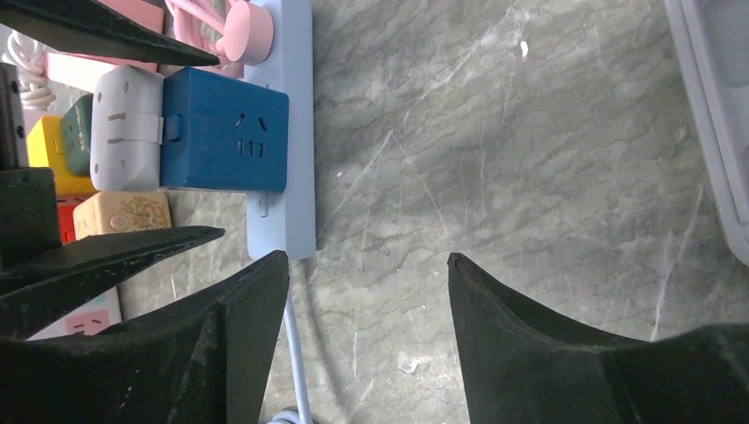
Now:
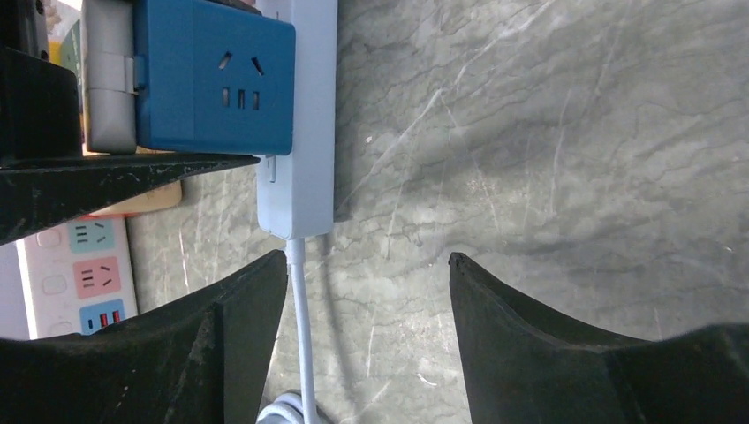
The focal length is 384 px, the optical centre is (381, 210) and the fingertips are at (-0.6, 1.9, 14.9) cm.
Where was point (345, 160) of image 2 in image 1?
[321, 193]
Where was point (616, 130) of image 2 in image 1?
[520, 147]
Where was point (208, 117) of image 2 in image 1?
[226, 162]
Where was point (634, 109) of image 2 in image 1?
[529, 131]
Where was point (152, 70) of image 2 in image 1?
[189, 126]
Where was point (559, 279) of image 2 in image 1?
[497, 264]
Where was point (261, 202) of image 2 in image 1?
[252, 237]
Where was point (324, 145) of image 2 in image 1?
[307, 180]
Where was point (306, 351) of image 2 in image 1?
[298, 363]
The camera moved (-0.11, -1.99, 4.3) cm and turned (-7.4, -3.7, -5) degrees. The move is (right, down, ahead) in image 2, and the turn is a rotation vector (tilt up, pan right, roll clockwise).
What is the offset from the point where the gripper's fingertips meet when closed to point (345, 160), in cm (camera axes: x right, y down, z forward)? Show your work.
Same point in image 1: (321, 193)
Lens distortion: small
Corrected for the turn = (321, 193) rotated by (7.4, 3.7, 5) degrees = (349, 139)
Disparity in y = 139 - 160 = -21 px
Pixels from centre = 139 - 210 = -71 px
Depth = (focal length × move down - pixels from centre × move ahead) / disparity = (384 × (-1.99) - (-71) × 4.3) / (-21) = (-764.16 - (-305.3)) / (-21) = -458.86 / (-21) = 21.9 cm
Right of the camera = (x - centre x) × depth / focal length = (345 - 381) × 21.9 / 384 = -2.1 cm
Down from the camera = (y - centre y) × depth / focal length = (160 - 210) × 21.9 / 384 = -2.9 cm
Offset = (right, down, depth) - fingertips = (-2.1, -2.9, 21.9) - (-0.6, 1.9, 14.9) = (-1.5, -4.8, 7.0) cm
Between the fingers? no
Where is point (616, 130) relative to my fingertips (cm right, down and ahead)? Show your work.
Same point in image 1: (520, 147)
Lens distortion: small
Corrected for the turn = (520, 147) rotated by (7.4, 3.7, 5) degrees = (561, 107)
Disparity in x = 561 - 616 = -55 px
Pixels from centre = 561 - 381 = 180 px
Depth = (focal length × move right - pixels from centre × move ahead) / disparity = (384 × (-0.11) - 180 × 4.3) / (-55) = (-42.24 - 774) / (-55) = -816.24 / (-55) = 14.8 cm
Right of the camera = (x - centre x) × depth / focal length = (616 - 381) × 14.8 / 384 = 9.1 cm
Down from the camera = (y - centre y) × depth / focal length = (130 - 210) × 14.8 / 384 = -3.1 cm
Offset = (right, down, depth) - fingertips = (9.1, -3.1, 14.8) - (-0.6, 1.9, 14.9) = (9.7, -5.0, -0.1) cm
Between the fingers? no
